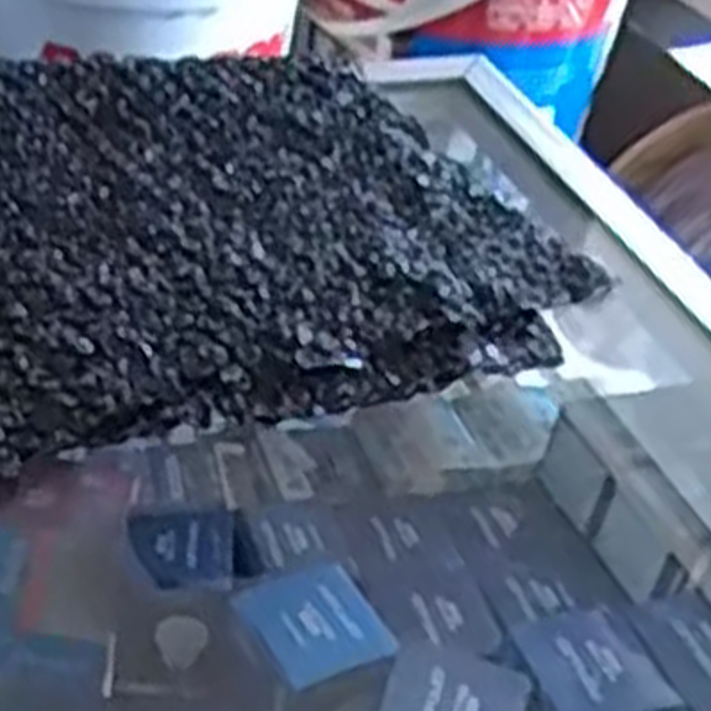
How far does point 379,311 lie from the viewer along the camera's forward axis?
23.15 inches

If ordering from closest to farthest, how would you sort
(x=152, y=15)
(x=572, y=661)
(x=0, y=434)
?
(x=0, y=434)
(x=572, y=661)
(x=152, y=15)

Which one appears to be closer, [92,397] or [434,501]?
[92,397]

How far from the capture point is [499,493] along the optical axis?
2.053 ft

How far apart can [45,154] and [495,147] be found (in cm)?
29.7

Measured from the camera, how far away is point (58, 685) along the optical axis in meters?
0.576

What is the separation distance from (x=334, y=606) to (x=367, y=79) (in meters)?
0.333

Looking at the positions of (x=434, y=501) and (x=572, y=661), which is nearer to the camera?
(x=572, y=661)

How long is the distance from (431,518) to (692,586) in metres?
0.111

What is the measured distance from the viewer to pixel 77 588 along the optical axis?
0.579 meters

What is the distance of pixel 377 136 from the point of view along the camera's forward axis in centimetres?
71.2

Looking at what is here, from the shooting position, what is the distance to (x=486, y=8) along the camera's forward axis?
119.1 centimetres

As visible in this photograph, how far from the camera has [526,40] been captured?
48.67 inches

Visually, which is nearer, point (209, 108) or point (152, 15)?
point (209, 108)

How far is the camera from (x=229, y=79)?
73.8 centimetres

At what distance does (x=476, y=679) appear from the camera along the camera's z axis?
519 millimetres

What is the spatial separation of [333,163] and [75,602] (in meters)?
0.254

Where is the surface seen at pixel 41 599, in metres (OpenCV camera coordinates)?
(-0.136, 0.106, 0.583)

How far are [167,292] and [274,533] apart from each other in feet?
0.372

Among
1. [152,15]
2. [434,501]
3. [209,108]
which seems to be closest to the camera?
[434,501]

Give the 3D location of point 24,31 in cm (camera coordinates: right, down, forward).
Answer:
(-25.1, -24.6, 103.3)

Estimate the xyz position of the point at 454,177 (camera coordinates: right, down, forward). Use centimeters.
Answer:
(4.8, -8.8, 70.2)

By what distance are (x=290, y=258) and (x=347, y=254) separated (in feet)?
0.091
